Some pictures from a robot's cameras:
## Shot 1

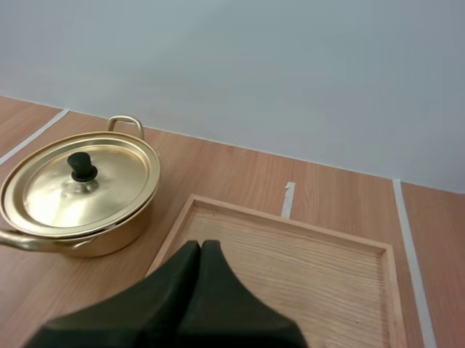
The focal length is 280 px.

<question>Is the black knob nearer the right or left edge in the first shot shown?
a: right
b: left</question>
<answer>b: left</answer>
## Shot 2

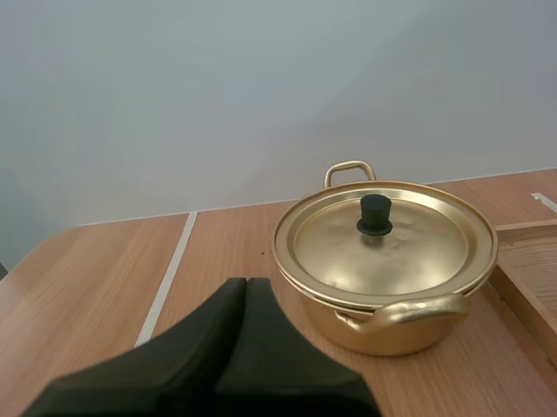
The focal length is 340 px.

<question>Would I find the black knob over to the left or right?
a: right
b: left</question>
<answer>a: right</answer>
